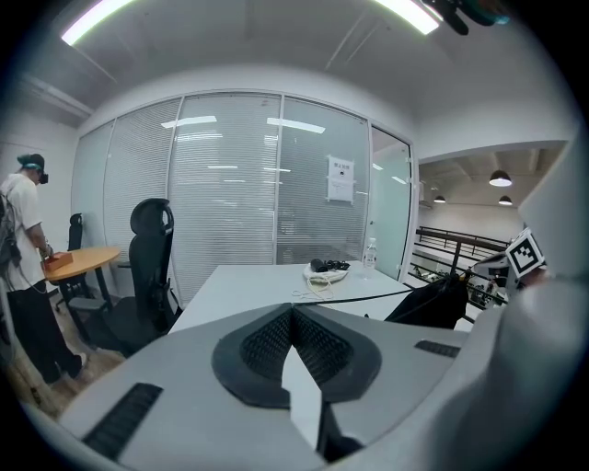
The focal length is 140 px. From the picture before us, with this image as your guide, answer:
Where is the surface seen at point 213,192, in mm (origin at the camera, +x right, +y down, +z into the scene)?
(-731, -405, 1149)

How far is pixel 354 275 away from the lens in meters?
0.748

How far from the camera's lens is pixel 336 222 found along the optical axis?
4.812ft

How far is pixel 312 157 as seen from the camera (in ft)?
4.234

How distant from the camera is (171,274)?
45.29 inches

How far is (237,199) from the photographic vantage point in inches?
47.64

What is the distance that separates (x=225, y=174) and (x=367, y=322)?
4.631 ft

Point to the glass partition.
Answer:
[230,193]

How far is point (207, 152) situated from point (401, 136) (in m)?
2.556

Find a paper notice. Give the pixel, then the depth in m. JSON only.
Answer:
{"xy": [340, 179], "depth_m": 1.395}

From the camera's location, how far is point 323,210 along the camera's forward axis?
1410mm

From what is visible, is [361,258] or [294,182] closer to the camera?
[294,182]

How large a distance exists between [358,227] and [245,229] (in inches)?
49.62

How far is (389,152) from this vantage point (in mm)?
1588

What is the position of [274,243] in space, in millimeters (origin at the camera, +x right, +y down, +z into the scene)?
(-175, 67, 1355)

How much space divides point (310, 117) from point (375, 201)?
1.311 m

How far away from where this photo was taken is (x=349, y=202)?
4.807 ft

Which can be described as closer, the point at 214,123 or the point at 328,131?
the point at 214,123

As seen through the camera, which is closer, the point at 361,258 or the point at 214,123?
the point at 214,123
